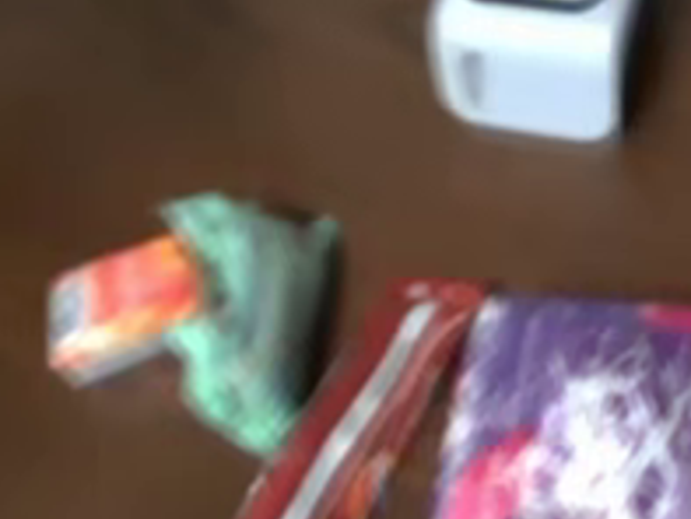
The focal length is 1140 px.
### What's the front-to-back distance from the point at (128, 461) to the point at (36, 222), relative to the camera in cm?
approx. 9.4 cm

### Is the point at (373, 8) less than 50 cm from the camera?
no

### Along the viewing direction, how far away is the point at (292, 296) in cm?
approx. 49.8 cm

